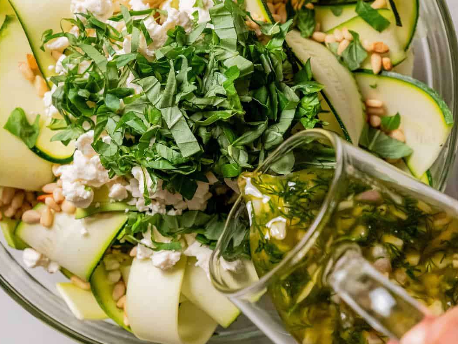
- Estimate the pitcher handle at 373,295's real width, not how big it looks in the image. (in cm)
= 1.7
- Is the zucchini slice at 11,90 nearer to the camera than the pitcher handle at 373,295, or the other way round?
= pitcher handle
